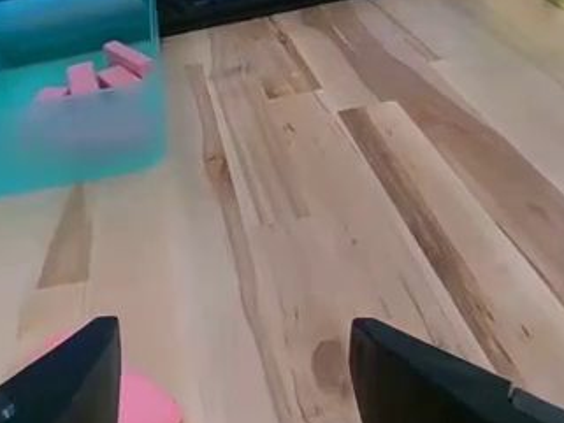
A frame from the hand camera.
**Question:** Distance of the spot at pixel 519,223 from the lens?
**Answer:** 32.5 centimeters.

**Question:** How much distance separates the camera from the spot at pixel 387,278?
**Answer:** 29.9 centimeters.

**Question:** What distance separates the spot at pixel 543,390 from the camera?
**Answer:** 24.4 centimeters.

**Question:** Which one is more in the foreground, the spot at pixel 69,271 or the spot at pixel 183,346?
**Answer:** The spot at pixel 183,346.

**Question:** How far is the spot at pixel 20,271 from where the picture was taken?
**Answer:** 32.2 centimeters.

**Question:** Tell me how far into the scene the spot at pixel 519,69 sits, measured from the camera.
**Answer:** 46.1 centimeters.

